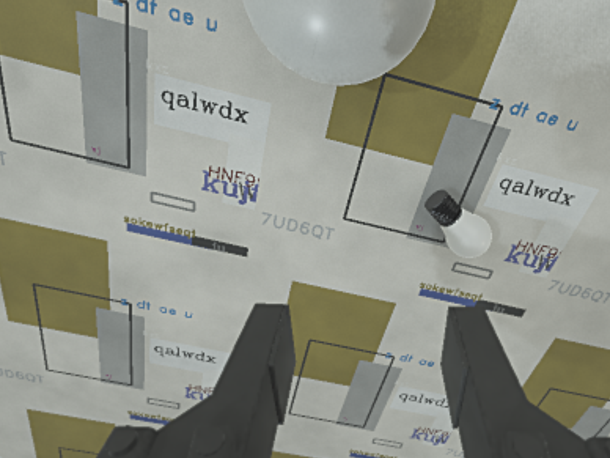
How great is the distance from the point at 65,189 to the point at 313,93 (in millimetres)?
146

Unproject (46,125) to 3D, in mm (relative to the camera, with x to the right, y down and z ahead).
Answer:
(-125, -52, 210)

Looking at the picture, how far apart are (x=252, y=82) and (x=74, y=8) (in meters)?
0.080

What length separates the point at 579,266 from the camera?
0.681 ft

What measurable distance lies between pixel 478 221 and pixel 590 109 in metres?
0.074

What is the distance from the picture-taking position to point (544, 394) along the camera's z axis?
26.3 centimetres

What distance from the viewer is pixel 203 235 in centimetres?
23.2

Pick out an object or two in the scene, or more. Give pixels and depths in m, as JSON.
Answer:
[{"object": "bulb", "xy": [459, 225], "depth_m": 0.184}]

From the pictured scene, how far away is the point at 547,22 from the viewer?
0.150 metres

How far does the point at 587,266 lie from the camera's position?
20.7cm

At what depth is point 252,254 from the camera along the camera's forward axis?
23.4cm

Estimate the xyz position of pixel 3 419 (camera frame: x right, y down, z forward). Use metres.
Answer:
(-0.228, 0.146, 0.347)

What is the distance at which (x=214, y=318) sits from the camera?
26.4 centimetres

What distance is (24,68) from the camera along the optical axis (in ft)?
0.646
